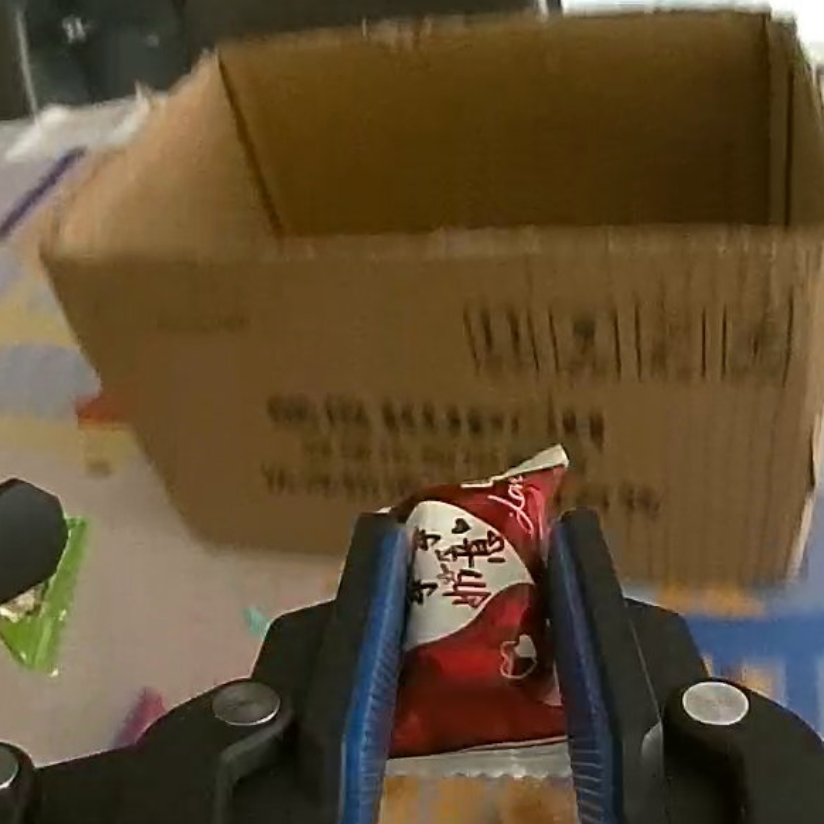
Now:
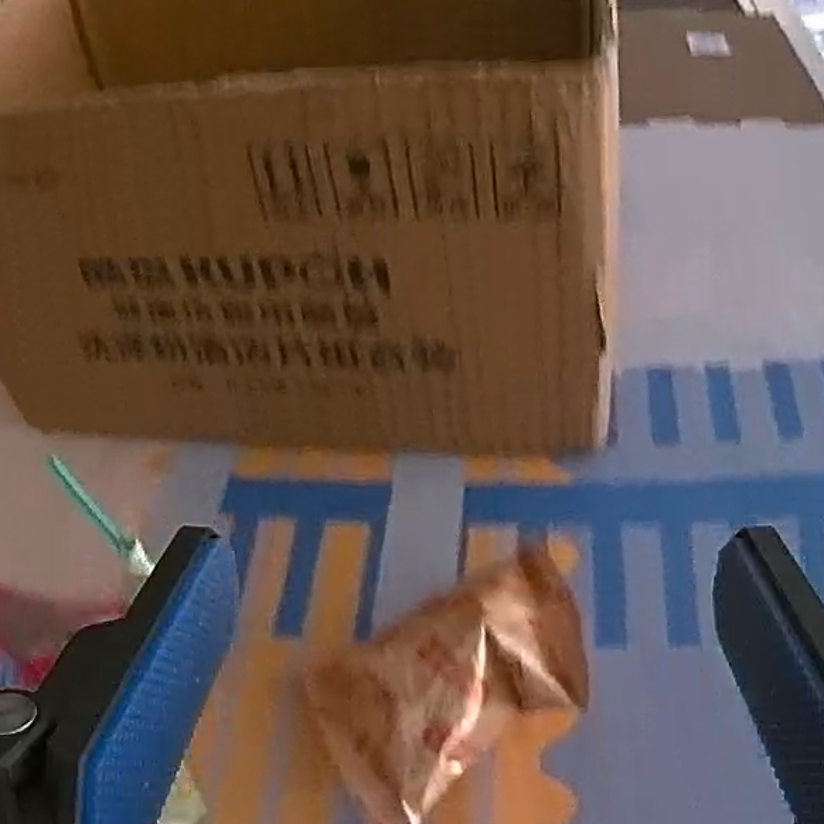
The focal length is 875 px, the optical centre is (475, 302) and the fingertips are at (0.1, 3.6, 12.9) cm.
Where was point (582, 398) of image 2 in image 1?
[784, 538]
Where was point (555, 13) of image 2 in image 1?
[745, 126]
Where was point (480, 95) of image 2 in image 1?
[718, 265]
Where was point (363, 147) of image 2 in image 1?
[589, 312]
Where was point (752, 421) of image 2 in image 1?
out of view
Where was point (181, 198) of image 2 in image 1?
[386, 350]
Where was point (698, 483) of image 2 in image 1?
out of view
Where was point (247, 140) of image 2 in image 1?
[463, 299]
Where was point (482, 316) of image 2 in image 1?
[695, 468]
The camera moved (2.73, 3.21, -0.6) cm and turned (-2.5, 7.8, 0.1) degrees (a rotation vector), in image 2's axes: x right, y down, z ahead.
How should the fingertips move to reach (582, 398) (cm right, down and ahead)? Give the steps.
Same point in image 1: (784, 538)
Lens distortion: too large to triangulate
Depth ≈ 27.7 cm
Right of the camera = (x − centre x) × depth ÷ focal length = (582 − 475) × 27.7 ÷ 875 = 3.4 cm
Down from the camera = (y − centre y) × depth ÷ focal length = (398 − 302) × 27.7 ÷ 875 = 3.0 cm
From the fingertips = (right, down, depth) − fingertips = (3.4, 3.0, 27.7) − (0.1, 3.6, 12.9) = (3.3, -0.6, 14.8) cm
Is that point where the fingertips would close? no
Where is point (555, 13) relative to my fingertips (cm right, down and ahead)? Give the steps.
Same point in image 1: (745, 126)
Lens distortion: small
Corrected for the turn = (745, 126) rotated by (2.5, -7.8, -0.1) degrees = (621, 92)
Parallax in y = 92 − 13 = 79 px
Pixels from centre = 92 − 302 = -210 px
Depth = (focal length × move down − pixels from centre × move ahead) ÷ parallax = (875 × 3.21 − (-210) × (-0.6)) ÷ 79 = (2808.75 − 126) ÷ 79 = 2682.75 ÷ 79 = 34.0 cm
Right of the camera ≈ 3.2 cm
Down from the camera ≈ -11.7 cm
From the fingertips = (right, down, depth) − fingertips = (3.2, -11.7, 34.0) − (0.1, 3.6, 12.9) = (3.1, -15.3, 21.1) cm
Is that point where the fingertips would close? no
